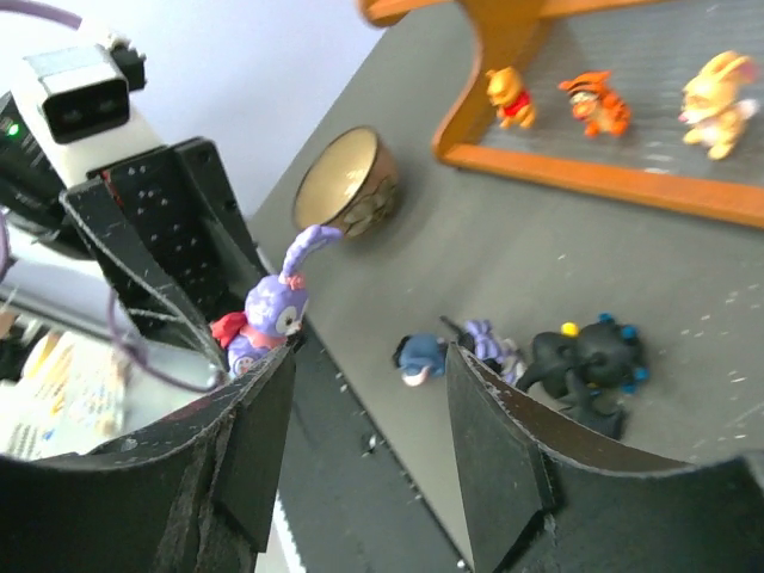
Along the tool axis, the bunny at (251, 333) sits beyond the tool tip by 57mm.
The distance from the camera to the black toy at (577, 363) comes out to 260mm.
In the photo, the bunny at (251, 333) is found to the left of the gripper.
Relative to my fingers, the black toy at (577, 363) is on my right.
